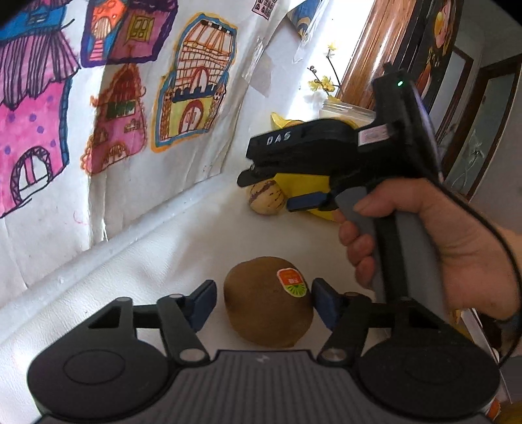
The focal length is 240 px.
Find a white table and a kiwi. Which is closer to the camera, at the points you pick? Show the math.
White table: pixel (147, 254), depth ≈ 17.6 cm
Kiwi: pixel (269, 302), depth ≈ 12.6 cm
Compare the depths: 12.6 < 17.6
Closer to the camera: kiwi
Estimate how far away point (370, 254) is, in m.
0.155
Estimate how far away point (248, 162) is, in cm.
35.2
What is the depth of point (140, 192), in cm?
15.2
